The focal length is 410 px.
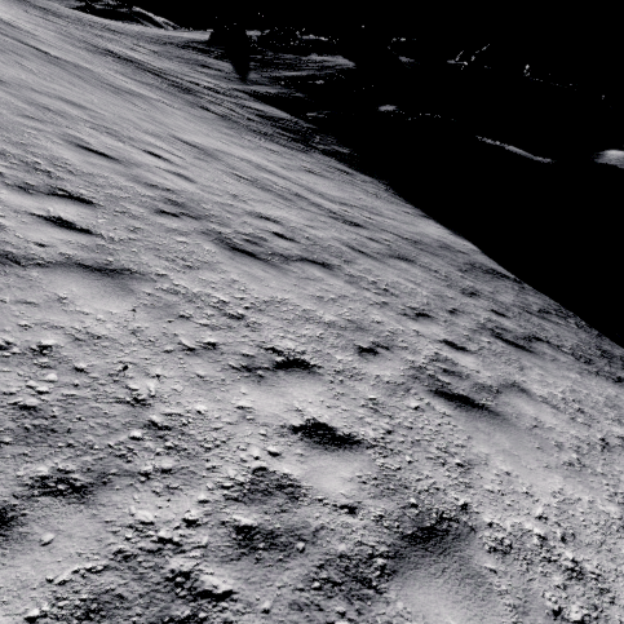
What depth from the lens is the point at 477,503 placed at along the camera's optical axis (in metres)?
3.46

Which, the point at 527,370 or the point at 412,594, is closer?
the point at 412,594

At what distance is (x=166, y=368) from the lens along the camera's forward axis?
357 centimetres

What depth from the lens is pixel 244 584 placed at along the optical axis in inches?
85.6

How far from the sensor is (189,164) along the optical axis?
437 inches

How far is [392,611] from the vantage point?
2301 millimetres

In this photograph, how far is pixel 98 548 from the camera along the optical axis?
6.91 ft

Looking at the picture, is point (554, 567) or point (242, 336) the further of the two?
point (242, 336)

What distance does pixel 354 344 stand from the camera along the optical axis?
5463 millimetres

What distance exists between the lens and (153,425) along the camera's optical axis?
2.96 meters

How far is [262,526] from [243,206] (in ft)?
26.5

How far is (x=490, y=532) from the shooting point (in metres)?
3.18

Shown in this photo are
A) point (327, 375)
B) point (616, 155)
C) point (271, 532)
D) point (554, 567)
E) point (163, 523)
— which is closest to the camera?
point (163, 523)

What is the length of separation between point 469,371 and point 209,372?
4.16 meters

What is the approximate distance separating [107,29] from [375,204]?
3268 centimetres

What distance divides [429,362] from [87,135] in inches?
339

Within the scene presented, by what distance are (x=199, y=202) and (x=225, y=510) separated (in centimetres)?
703

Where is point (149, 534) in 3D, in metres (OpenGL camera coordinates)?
(-0.87, -1.21, -2.26)

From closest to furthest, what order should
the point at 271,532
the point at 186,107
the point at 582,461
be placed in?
the point at 271,532 → the point at 582,461 → the point at 186,107

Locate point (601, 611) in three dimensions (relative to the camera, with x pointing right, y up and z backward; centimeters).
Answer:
(223, -232, -284)

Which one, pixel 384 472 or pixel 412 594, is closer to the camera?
pixel 412 594

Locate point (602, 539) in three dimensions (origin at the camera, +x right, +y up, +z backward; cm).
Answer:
(284, -222, -363)

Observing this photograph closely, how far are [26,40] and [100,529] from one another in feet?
70.0
